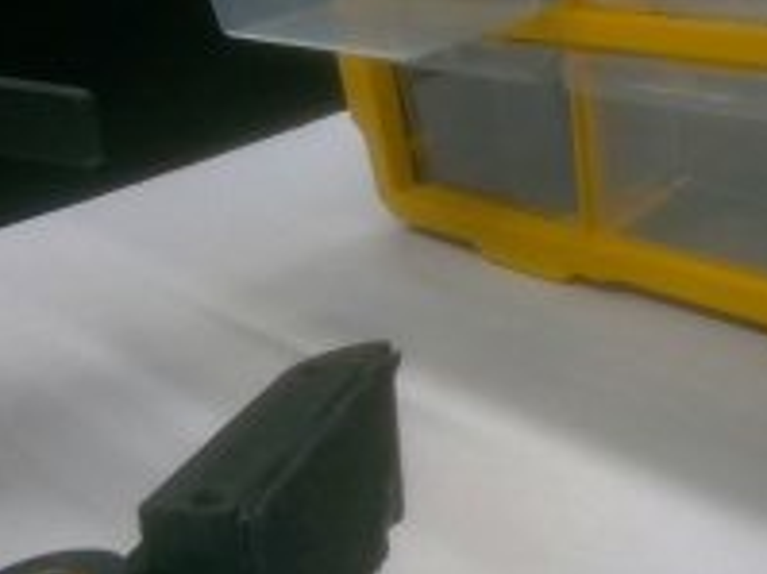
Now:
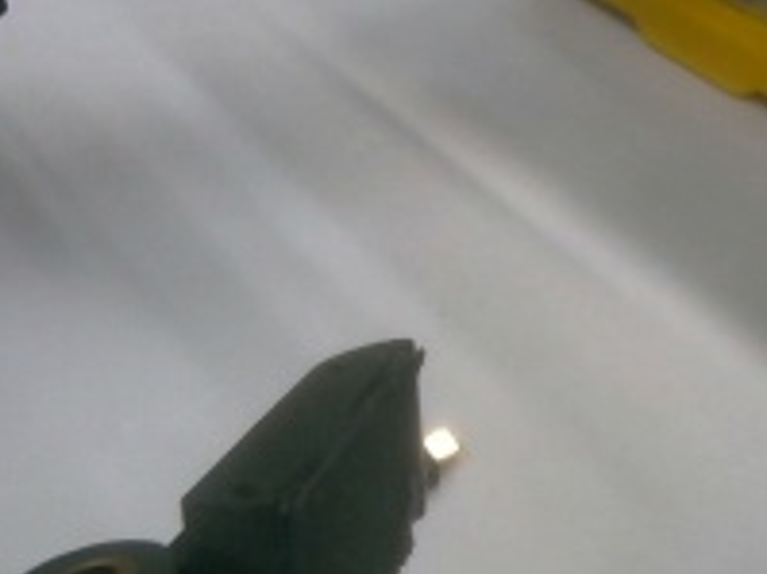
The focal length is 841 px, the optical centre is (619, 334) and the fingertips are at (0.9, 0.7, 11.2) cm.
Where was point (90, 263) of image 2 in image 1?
[20, 487]
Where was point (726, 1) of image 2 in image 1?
[541, 215]
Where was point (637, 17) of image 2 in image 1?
[476, 241]
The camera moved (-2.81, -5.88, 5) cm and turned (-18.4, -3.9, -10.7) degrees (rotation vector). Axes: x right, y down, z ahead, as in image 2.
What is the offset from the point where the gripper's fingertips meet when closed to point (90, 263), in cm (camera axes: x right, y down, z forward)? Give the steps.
Same point in image 1: (20, 487)
Lens distortion: small
Corrected for the turn = (20, 487) rotated by (18.4, 3.9, 10.7) degrees = (102, 109)
Parallax in y = 109 − 263 = -154 px
Pixels from centre = 109 − 334 = -225 px
Depth = (focal length × move down − pixels from centre × move ahead) / parallax = (841 × (-5.88) − (-225) × 5) / (-154) = (-4945.08 − (-1125)) / (-154) = -3820.08 / (-154) = 24.8 cm
Right of the camera = (x − centre x) × depth / focal length = (90 − 619) × 24.8 / 841 = -15.6 cm
Down from the camera = (y − centre y) × depth / focal length = (263 − 334) × 24.8 / 841 = -2.1 cm
From the fingertips = (right, down, depth) − fingertips = (-15.6, -2.1, 24.8) − (0.9, 0.7, 11.2) = (-16.5, -2.8, 13.6) cm
Is that point where the fingertips would close? no
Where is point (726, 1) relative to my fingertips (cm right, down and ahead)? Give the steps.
Same point in image 1: (541, 215)
Lens distortion: small
Corrected for the turn = (541, 215) rotated by (18.4, 3.9, 10.7) degrees = (646, -91)
Parallax in y = -91 − 1 = -92 px
Pixels from centre = -91 − 334 = -425 px
Depth = (focal length × move down − pixels from centre × move ahead) / parallax = (841 × (-5.88) − (-425) × 5) / (-92) = (-4945.08 − (-2125)) / (-92) = -2820.08 / (-92) = 30.7 cm
Right of the camera = (x − centre x) × depth / focal length = (726 − 619) × 30.7 / 841 = 3.9 cm
Down from the camera = (y − centre y) × depth / focal length = (1 − 334) × 30.7 / 841 = -12.2 cm
From the fingertips = (right, down, depth) − fingertips = (3.9, -12.2, 30.7) − (0.9, 0.7, 11.2) = (3.0, -12.9, 19.5) cm
Is that point where the fingertips would close? no
